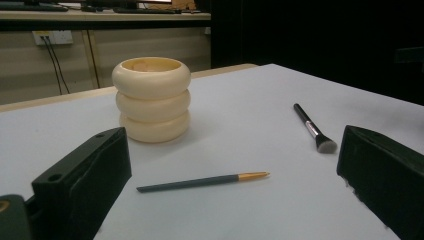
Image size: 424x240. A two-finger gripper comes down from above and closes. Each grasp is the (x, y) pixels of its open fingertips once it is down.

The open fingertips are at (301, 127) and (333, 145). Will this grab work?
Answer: No

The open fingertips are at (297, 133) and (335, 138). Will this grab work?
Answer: Yes

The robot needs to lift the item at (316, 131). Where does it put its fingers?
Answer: [[297, 127], [323, 129]]

